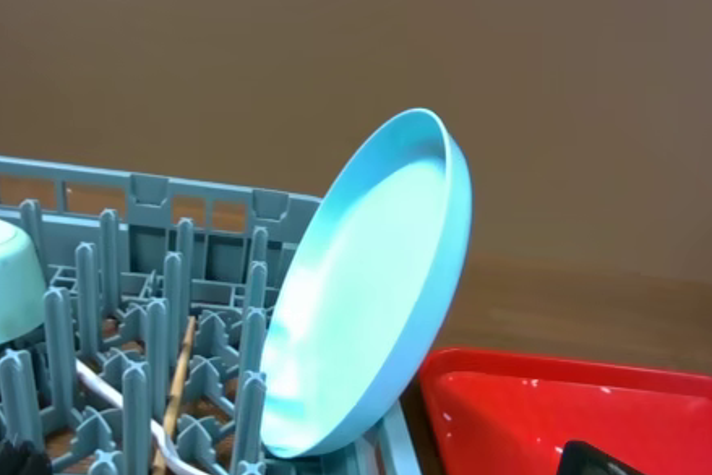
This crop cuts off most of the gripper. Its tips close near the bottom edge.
how far ahead along the gripper direction is the pale blue bowl at <373, 274>
[centimetres]
Measured along the approach axis, the fingertips are short of the pale blue bowl at <373, 274> by 19.4 cm.
In which lateral direction, left or right, does the pale blue bowl at <373, 274> sit relative to the gripper?
From the hand's current position, the pale blue bowl at <373, 274> is to the right.
